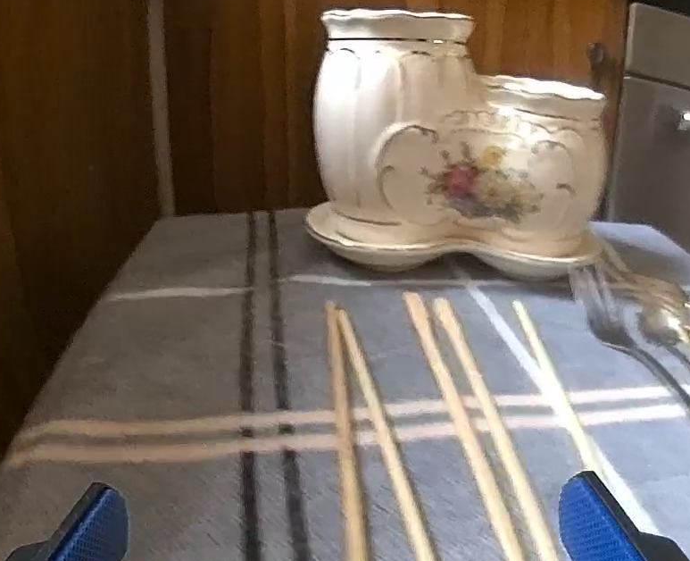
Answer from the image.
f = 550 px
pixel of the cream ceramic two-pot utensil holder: 453,154
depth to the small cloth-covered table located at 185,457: 7.2 inches
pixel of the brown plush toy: brown plush toy not found
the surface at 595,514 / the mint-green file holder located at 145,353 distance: can't see any mint-green file holder
